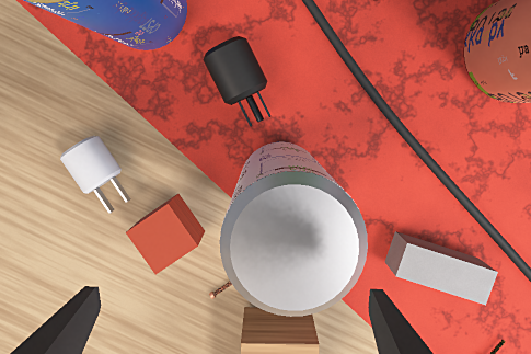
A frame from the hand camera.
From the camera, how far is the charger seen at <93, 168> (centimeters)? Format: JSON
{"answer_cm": 26.1}

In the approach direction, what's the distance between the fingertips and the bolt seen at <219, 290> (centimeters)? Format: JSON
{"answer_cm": 13.4}

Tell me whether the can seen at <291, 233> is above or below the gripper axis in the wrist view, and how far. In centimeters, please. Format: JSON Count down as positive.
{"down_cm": -0.5}

